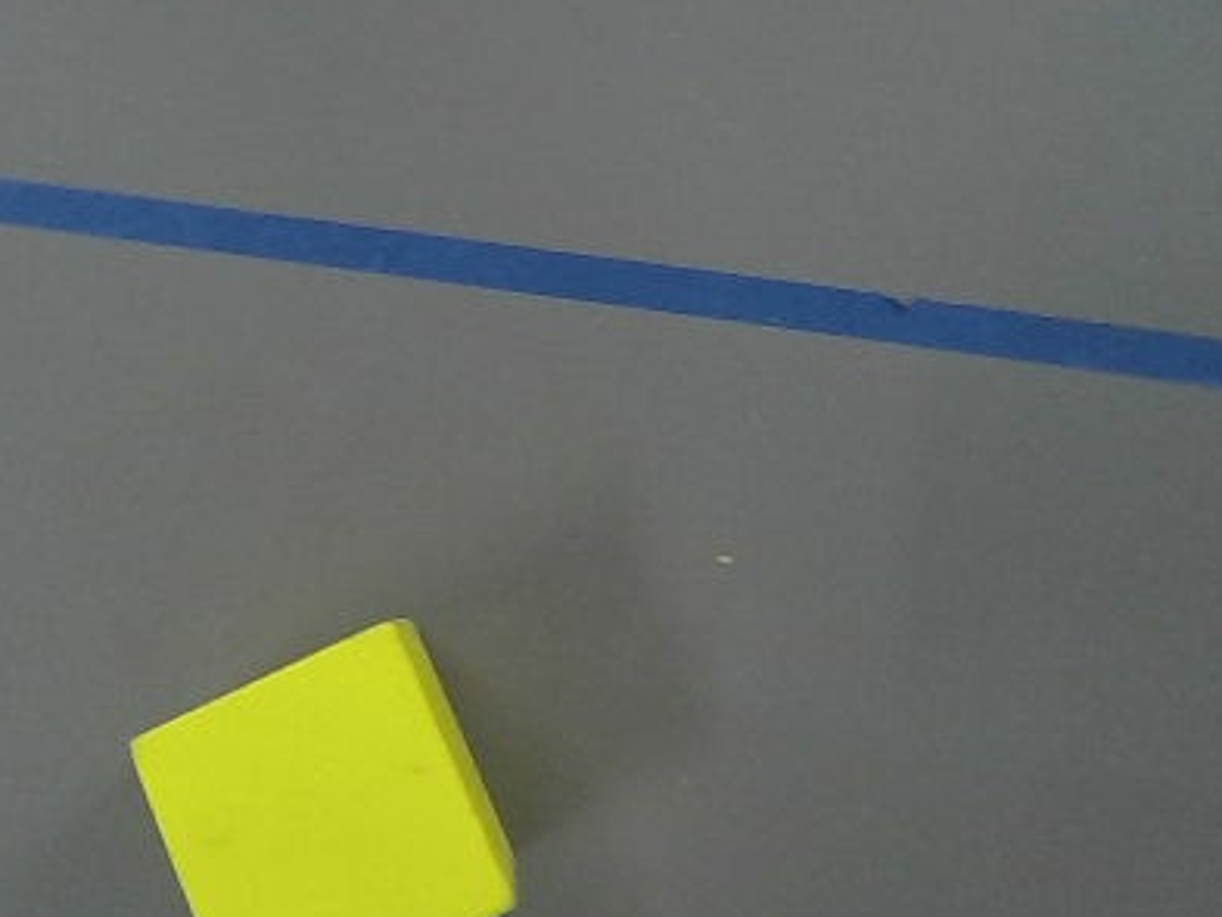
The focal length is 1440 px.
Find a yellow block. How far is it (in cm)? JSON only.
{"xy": [321, 803], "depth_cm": 21.8}
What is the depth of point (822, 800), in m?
0.263
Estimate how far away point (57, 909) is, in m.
0.265
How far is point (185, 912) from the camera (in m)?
0.264
